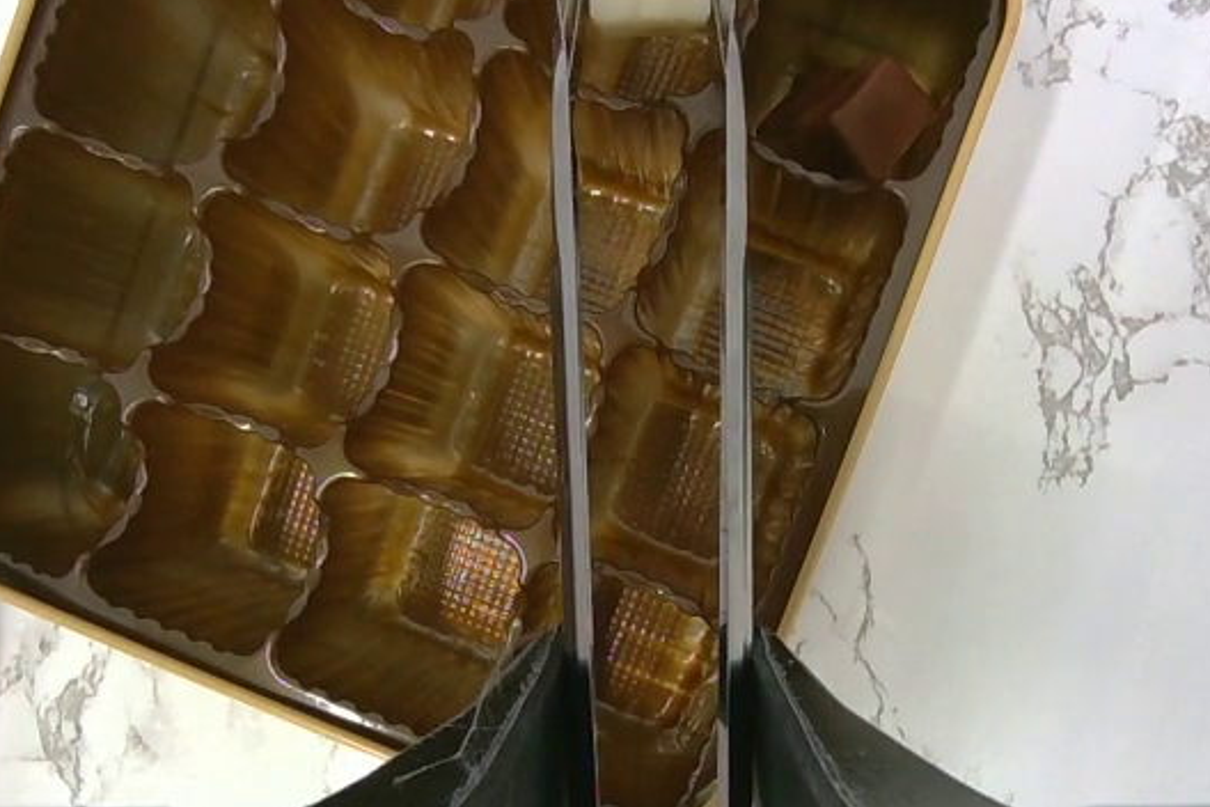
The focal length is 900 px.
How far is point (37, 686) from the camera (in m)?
0.233
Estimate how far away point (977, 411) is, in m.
0.214
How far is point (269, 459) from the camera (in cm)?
21.7
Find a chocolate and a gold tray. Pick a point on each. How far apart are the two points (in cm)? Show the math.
Chocolate: pixel (849, 120), depth ≈ 17.4 cm
Gold tray: pixel (264, 170), depth ≈ 18.1 cm
Difference in the image plane ≈ 11.8 cm
Depth difference = 18.1 − 17.4 = 0.7 cm
Total distance = √(difference in the image plane² + depth difference²) = √(11.8² + 0.7²) = 11.8 cm
